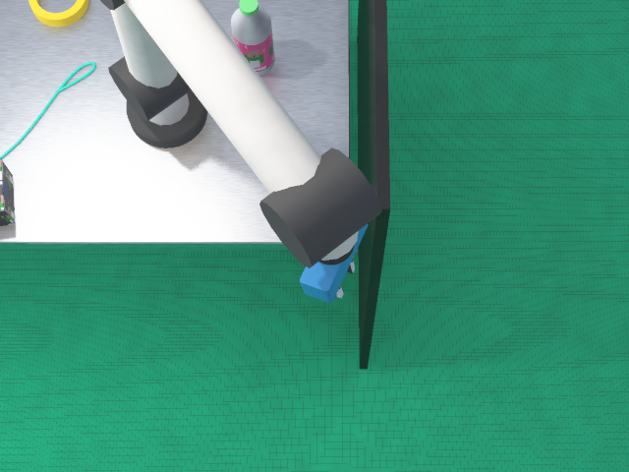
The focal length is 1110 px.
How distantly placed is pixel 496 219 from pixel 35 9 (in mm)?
1333

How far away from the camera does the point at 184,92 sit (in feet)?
5.838

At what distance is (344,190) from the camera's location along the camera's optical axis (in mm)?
1339

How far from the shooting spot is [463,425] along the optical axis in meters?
2.644

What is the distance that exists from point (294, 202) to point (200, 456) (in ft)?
4.708

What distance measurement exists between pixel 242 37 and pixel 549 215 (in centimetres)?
126.1

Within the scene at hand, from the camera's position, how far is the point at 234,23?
1.814 m

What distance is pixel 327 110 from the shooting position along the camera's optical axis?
191.2 cm

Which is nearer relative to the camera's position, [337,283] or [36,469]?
[337,283]

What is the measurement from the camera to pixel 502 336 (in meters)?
2.714

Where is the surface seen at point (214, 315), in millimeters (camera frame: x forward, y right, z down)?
(2743, -247, 196)

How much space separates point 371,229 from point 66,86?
589 mm

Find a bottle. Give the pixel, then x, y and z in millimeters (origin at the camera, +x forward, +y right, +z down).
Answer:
(254, 35), at (1811, -99, -327)

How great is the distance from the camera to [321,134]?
1.897m

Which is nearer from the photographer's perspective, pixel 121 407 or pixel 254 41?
pixel 254 41

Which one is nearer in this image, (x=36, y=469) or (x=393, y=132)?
(x=36, y=469)

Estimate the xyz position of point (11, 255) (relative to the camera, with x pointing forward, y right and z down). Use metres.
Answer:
(2.802, -0.767, 0.048)

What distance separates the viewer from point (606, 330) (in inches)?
106.91
